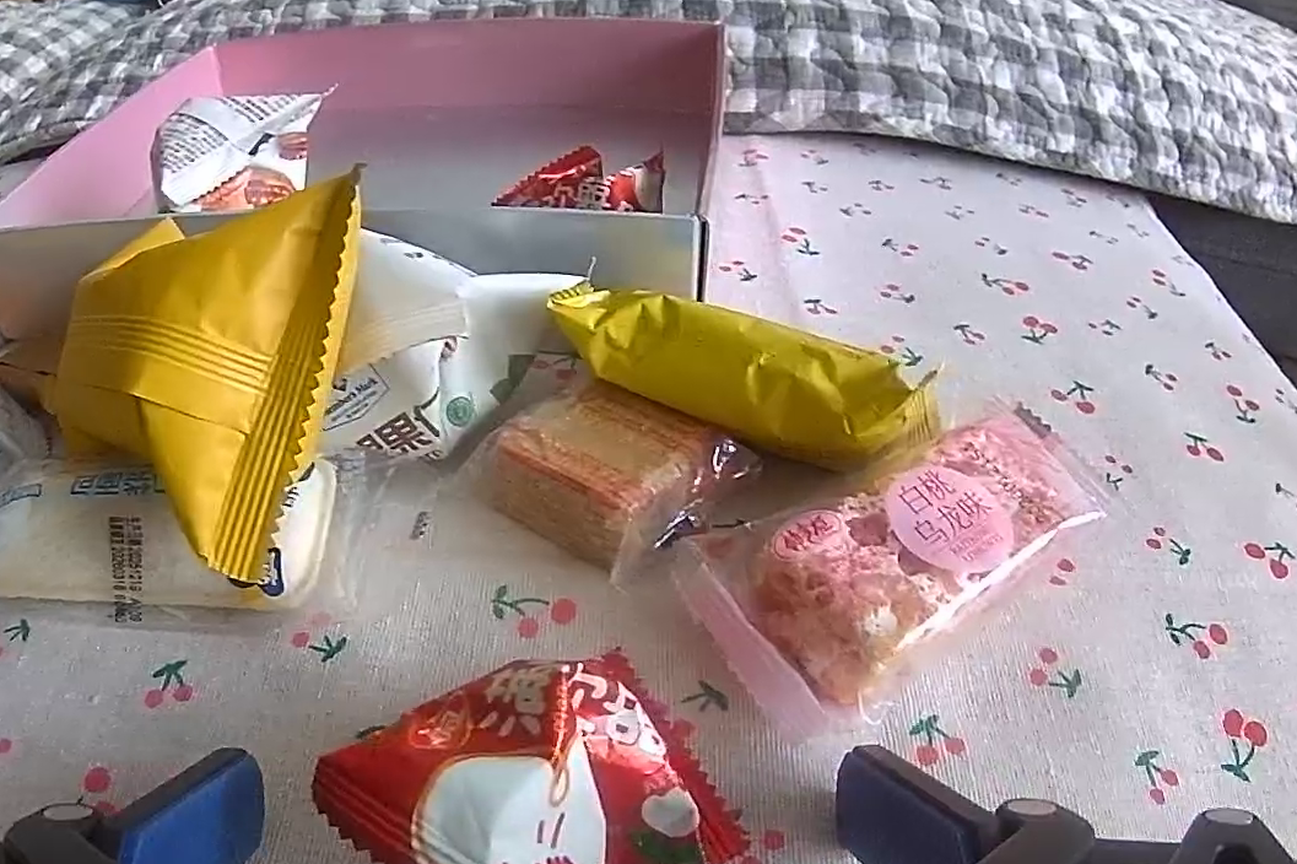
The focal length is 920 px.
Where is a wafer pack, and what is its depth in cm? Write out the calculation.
Location: (608, 471)
Endpoints: (510, 419), (687, 516)
Size in the image = sqrt((687 - 510)^2 + (516 - 419)^2) = 202 px
True size: about 4.4 cm
Depth = focal length * true size / size in the image = 920 * 4.4 / 202 = 20.0 cm
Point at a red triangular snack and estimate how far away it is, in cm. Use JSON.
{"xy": [528, 803], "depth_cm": 11.6}
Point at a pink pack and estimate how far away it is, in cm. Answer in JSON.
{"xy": [902, 557], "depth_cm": 16.2}
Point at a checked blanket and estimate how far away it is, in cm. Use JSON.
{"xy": [927, 5], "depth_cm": 36.0}
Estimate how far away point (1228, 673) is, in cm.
16.2
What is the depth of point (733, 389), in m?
0.185
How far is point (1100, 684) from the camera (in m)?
0.164
